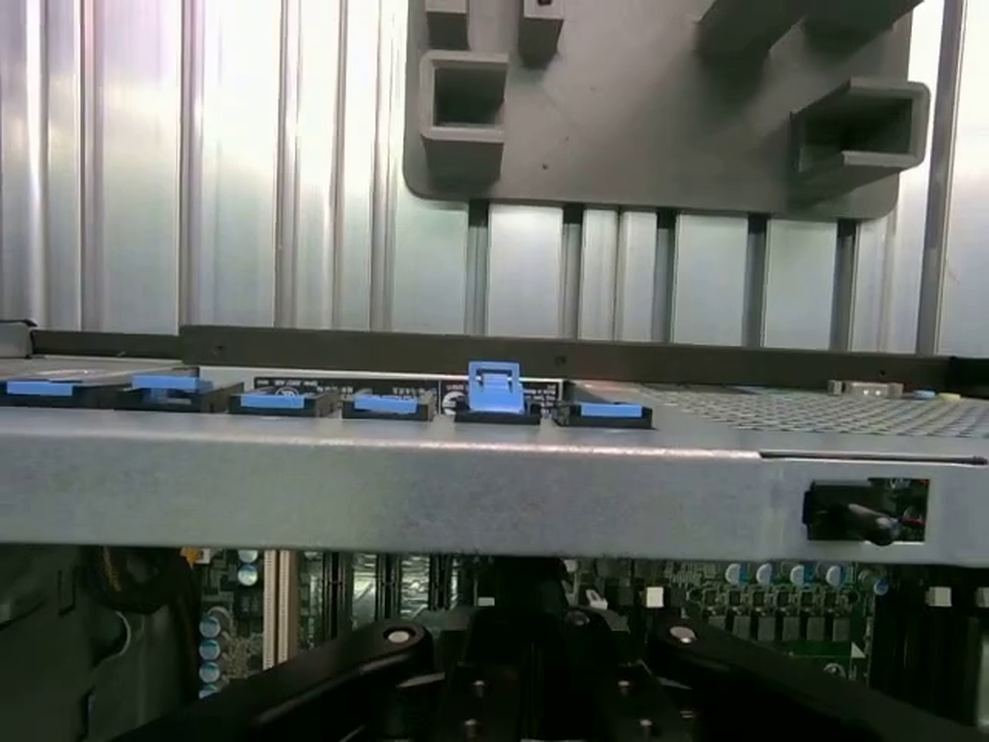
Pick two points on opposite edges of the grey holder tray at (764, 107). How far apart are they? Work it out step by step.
Physical size ≈ 19.1 cm
Opposite edges: (407, 109), (927, 109)
Apparent size = 927 - 407 = 520 px
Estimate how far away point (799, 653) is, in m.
0.248
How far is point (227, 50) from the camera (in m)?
0.242
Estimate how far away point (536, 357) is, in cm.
24.2
